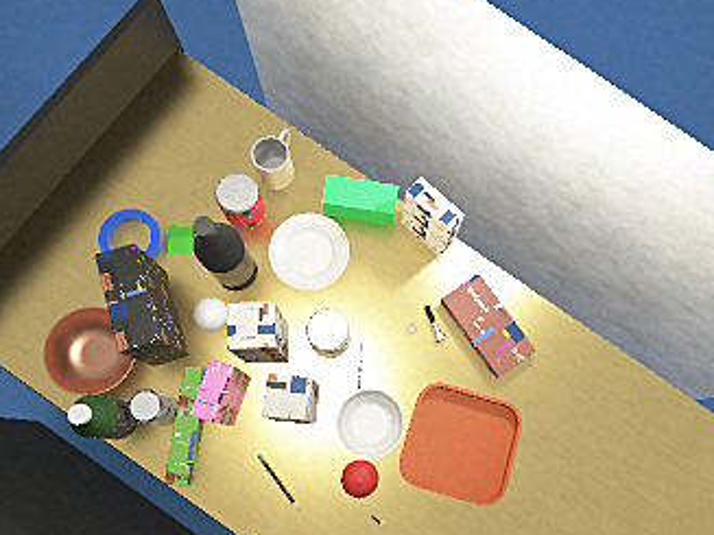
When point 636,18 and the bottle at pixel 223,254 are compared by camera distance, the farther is point 636,18.
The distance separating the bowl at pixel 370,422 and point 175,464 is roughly 0.3 m.
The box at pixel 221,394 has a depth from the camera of 1.3 m.
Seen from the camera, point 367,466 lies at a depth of 1.4 m.
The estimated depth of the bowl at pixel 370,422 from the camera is 1.4 m.
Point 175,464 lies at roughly 1.4 m from the camera.
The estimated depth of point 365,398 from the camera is 1.4 m.
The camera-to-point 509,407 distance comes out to 1.4 m.
